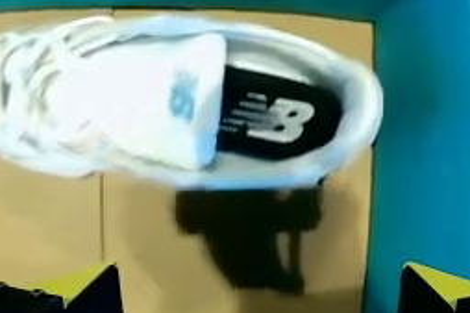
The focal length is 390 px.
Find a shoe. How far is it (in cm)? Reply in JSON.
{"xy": [171, 99], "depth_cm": 17.8}
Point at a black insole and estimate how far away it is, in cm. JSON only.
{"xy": [278, 117], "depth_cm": 25.0}
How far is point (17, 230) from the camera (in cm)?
25.8
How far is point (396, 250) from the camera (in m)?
0.253
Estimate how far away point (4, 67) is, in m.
0.182
